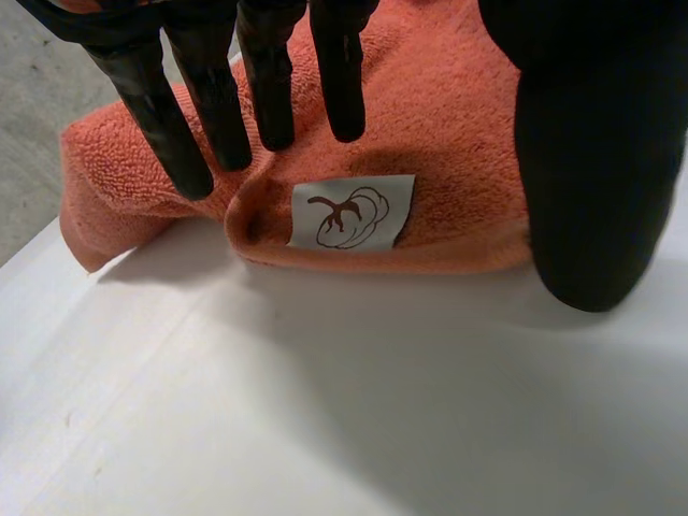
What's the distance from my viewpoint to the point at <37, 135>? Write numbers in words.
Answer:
Fifty-eight centimetres
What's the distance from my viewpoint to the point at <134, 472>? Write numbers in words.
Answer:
Fourteen centimetres
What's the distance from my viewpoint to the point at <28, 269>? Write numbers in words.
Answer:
Forty-three centimetres
